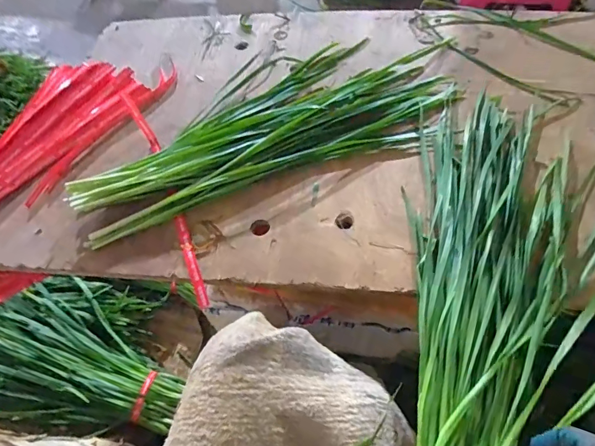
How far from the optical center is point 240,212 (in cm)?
47.4

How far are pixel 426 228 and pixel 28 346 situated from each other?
2.312 feet

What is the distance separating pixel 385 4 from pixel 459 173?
4.069ft

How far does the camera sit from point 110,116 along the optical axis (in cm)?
56.6

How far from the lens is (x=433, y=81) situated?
0.56 m

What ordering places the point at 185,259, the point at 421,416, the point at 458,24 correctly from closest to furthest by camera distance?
the point at 421,416 → the point at 185,259 → the point at 458,24

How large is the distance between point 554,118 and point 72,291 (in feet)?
2.97

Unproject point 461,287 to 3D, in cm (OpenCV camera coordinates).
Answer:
(15.2, 6.0, 36.4)

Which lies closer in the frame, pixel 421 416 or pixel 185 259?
pixel 421 416

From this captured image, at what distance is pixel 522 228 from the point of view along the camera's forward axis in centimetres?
41.2

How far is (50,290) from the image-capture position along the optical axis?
81.8 centimetres

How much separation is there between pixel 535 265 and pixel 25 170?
62.4cm

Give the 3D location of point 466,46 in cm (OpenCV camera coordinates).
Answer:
(25.7, -27.0, 59.9)

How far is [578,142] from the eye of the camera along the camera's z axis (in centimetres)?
48.3

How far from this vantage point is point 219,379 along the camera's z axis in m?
0.34

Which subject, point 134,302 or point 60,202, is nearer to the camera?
point 60,202

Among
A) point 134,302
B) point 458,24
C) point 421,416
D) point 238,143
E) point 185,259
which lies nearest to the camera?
point 421,416

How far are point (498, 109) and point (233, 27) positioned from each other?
0.45 m

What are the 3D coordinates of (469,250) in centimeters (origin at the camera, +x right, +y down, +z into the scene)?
(17.2, 2.8, 39.3)

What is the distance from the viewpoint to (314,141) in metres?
0.50

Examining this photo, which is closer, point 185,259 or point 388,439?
point 388,439

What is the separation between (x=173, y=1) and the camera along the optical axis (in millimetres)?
1461

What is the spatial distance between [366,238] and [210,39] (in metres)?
0.46
